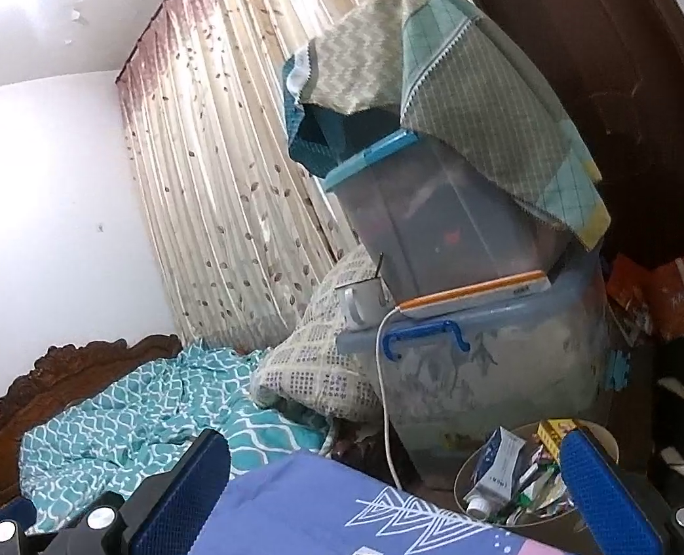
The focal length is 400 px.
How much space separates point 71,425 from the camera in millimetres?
1680

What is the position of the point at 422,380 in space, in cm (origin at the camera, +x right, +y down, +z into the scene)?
(13.8, 17.7, 67.2)

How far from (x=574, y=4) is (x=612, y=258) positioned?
0.964m

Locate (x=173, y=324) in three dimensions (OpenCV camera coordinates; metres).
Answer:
(-1.163, 0.292, 2.604)

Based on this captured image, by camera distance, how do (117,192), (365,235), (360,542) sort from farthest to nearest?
(117,192) > (365,235) > (360,542)

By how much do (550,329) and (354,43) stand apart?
0.619 metres

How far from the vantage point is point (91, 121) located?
2446mm

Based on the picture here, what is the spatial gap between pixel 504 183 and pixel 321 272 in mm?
1178

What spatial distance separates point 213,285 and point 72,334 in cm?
99.5

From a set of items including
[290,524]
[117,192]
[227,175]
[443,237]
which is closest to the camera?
[290,524]

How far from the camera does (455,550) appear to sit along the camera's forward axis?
0.321 meters

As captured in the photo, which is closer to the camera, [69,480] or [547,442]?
[547,442]

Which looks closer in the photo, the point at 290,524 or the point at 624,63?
the point at 290,524

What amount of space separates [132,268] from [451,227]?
243.9 centimetres

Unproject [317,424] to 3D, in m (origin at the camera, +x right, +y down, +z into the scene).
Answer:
(-0.066, 0.357, 0.945)

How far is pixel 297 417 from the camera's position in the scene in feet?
3.201

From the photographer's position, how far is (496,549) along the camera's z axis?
294 mm

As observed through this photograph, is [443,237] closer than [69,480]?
Yes

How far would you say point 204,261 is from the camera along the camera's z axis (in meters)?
2.237

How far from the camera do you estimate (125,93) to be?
2542 millimetres

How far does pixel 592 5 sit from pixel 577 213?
116.1 centimetres

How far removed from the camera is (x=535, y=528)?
319 millimetres

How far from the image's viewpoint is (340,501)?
20.45 inches
